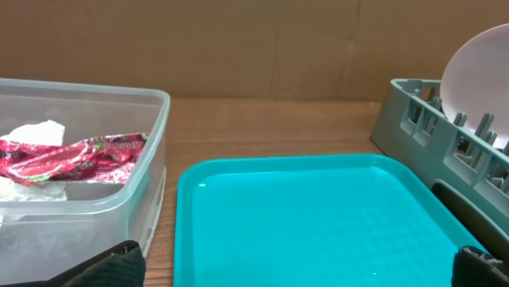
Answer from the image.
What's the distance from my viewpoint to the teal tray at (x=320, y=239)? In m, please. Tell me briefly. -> Around 0.333 metres.
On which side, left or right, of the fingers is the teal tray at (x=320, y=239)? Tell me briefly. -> Right.
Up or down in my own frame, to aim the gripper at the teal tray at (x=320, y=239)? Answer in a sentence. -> The gripper should go down.
